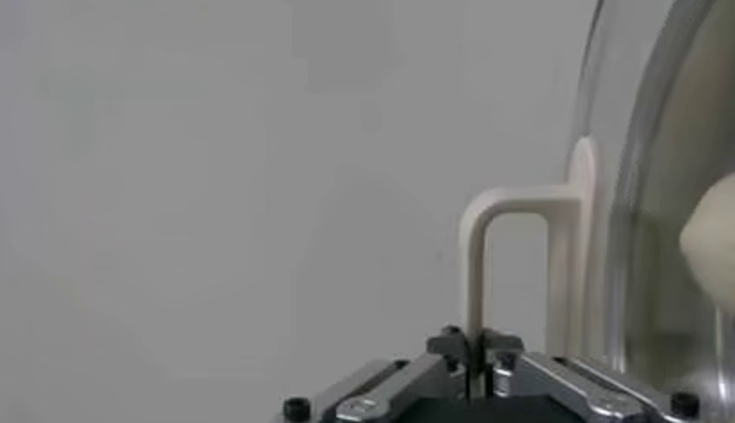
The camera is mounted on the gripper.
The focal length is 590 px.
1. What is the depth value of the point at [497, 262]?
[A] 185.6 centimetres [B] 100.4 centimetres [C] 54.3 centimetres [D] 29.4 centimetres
C
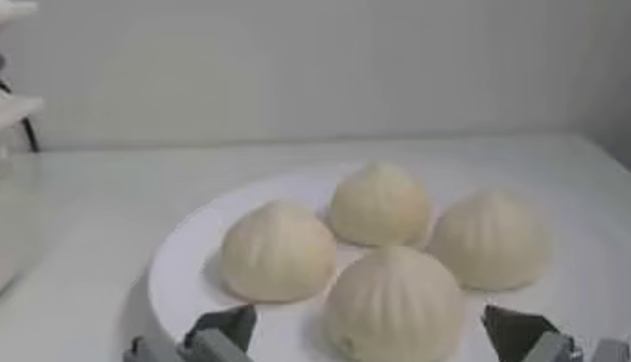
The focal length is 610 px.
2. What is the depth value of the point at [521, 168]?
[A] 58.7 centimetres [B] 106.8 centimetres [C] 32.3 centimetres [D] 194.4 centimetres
A
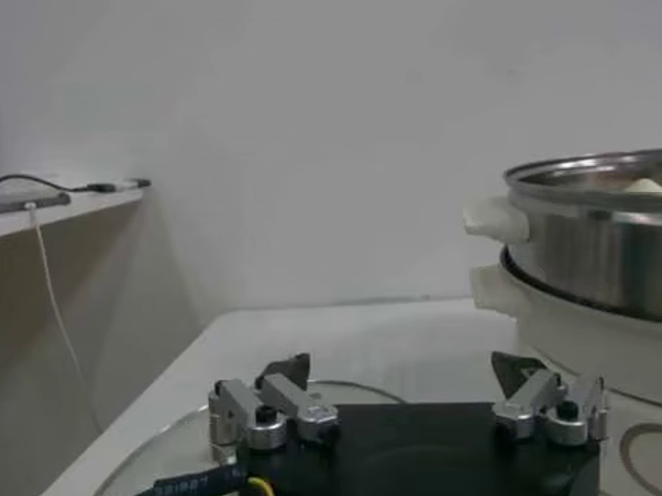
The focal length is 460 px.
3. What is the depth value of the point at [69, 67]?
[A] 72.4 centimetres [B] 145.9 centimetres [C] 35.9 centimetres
A
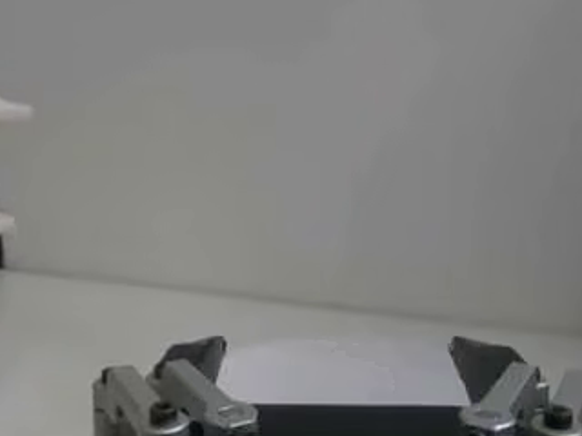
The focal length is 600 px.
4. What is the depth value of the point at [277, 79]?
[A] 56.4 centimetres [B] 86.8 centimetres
A
